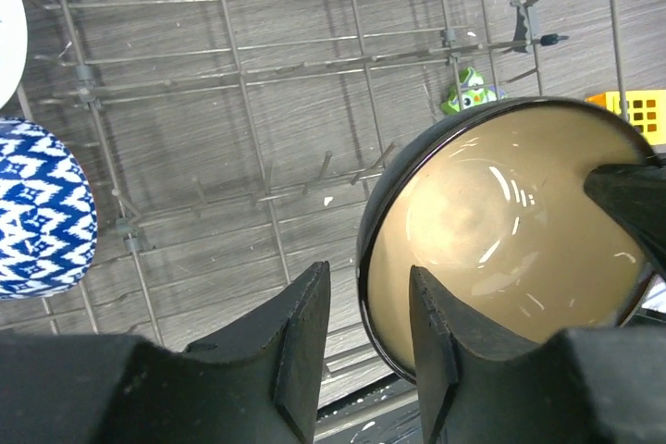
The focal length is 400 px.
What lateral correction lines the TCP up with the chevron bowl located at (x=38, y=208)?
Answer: Left 0.18m.
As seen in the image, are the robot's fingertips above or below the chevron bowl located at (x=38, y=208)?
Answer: Below.
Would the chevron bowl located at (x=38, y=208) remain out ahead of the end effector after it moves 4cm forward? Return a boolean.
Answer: True
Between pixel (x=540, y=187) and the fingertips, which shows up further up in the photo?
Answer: Pixel (x=540, y=187).
